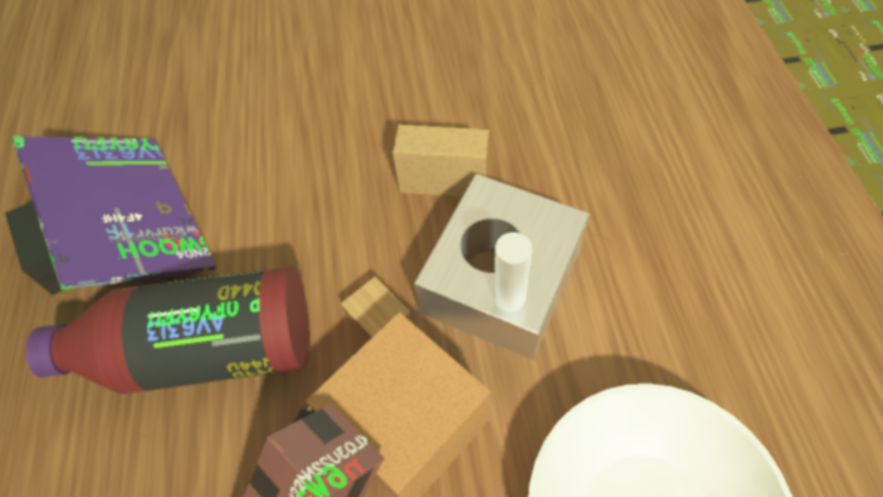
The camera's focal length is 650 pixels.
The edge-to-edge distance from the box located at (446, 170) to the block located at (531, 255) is 9 mm.
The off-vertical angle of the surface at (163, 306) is 85°.
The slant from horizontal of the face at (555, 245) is 0°.
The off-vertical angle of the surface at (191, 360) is 32°.
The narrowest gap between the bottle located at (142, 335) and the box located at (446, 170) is 101 mm.
